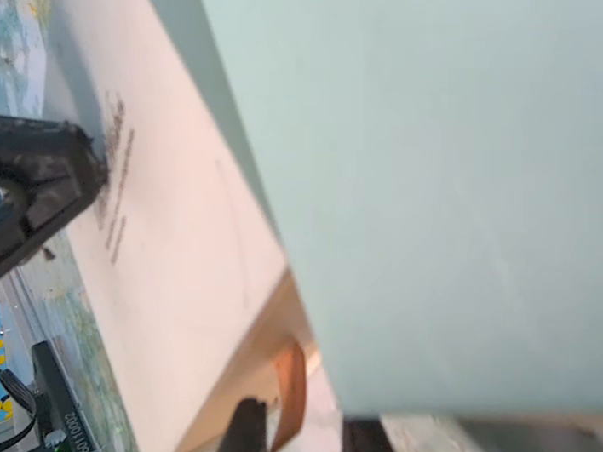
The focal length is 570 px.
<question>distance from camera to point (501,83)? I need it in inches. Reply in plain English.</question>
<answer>Looks like 1.6 inches.</answer>
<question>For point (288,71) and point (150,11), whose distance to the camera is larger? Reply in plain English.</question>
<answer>Point (150,11) is farther.</answer>
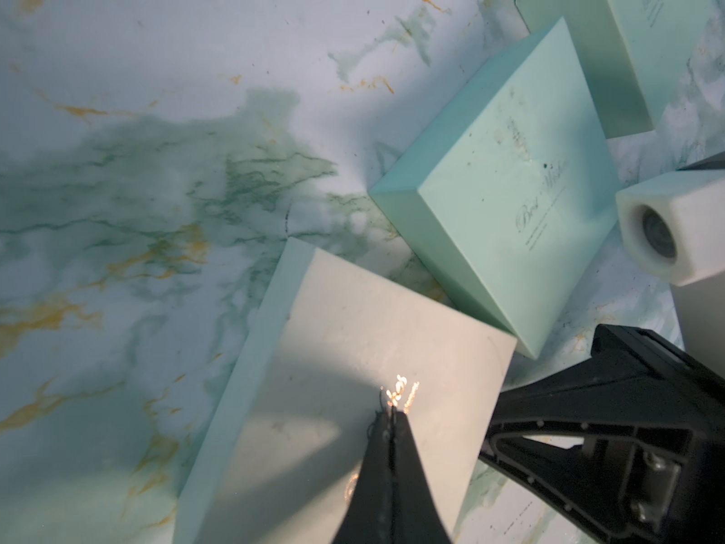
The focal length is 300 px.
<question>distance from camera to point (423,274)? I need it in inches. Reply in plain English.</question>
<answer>Looks like 5.5 inches.</answer>
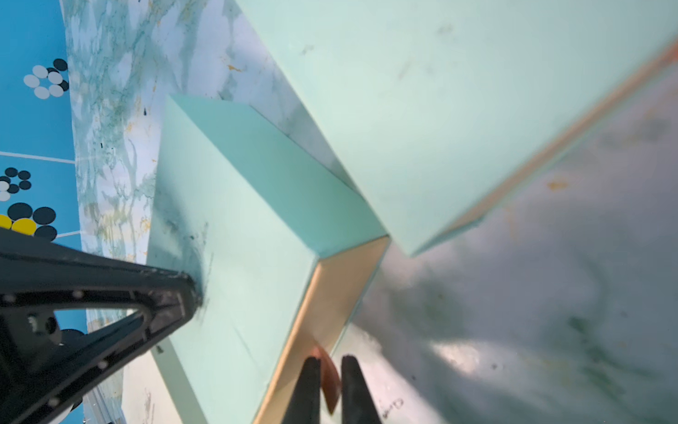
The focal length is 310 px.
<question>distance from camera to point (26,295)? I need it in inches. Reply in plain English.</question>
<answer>Looks like 3.5 inches.</answer>
